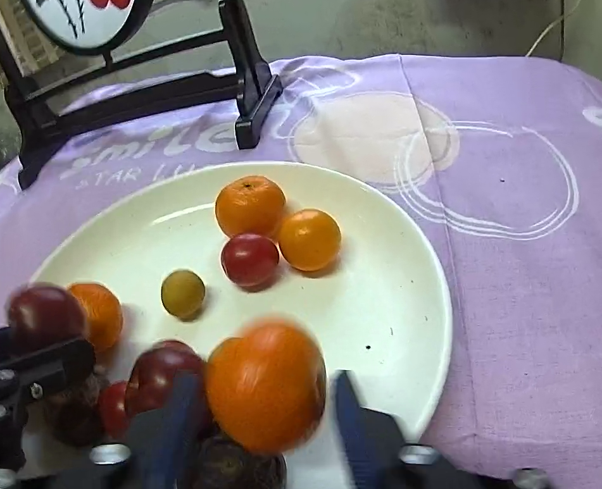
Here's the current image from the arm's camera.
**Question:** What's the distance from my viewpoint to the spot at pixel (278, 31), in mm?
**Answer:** I'd estimate 929 millimetres.

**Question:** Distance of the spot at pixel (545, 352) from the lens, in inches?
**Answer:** Its depth is about 6.4 inches.

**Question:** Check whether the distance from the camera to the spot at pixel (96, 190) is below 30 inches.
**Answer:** Yes.

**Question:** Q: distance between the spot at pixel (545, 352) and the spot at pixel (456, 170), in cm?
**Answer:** About 15.6 centimetres, straight-line.

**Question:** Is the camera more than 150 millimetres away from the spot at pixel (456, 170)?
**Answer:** Yes.

